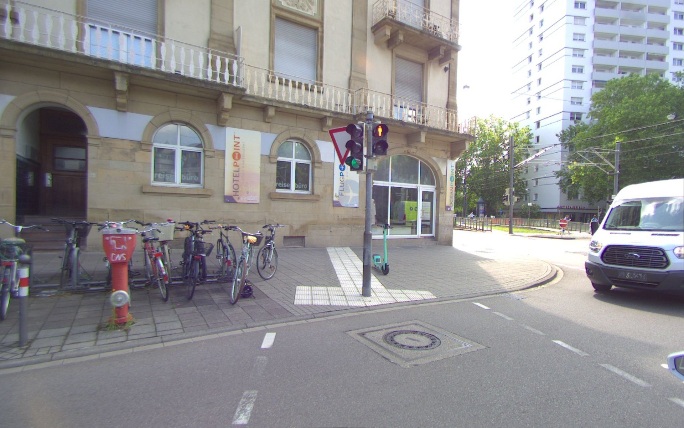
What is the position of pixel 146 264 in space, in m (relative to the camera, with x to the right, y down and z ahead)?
(-3.20, 0.75, 5.66)

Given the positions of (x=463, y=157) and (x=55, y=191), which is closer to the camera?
(x=55, y=191)

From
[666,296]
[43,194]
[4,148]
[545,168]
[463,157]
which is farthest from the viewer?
[463,157]

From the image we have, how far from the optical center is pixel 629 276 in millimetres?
6966

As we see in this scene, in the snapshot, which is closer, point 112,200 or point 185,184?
point 112,200

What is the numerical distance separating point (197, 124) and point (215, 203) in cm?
228

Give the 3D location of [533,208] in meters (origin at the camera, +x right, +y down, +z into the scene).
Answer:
(33.04, -1.42, 61.31)

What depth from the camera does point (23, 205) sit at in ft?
34.3

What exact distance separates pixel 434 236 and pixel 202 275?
11151 mm

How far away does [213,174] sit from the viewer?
1058 cm

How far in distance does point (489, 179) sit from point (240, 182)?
215 feet

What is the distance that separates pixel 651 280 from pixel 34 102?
14.2 meters

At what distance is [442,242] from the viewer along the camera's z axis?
623 inches

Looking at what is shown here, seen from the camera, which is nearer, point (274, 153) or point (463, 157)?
point (274, 153)

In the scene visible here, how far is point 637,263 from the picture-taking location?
6864 millimetres

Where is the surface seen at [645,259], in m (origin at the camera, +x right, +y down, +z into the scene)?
(5.82, 0.79, 6.79)

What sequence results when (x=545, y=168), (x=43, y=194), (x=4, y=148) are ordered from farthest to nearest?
(x=545, y=168), (x=43, y=194), (x=4, y=148)

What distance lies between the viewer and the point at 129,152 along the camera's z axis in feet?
30.8

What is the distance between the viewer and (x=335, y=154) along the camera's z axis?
6.77 m

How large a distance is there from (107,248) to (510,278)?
810 centimetres

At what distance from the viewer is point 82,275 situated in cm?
611

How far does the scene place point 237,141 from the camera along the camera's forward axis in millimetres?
10879

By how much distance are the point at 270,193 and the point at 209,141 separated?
2.36m
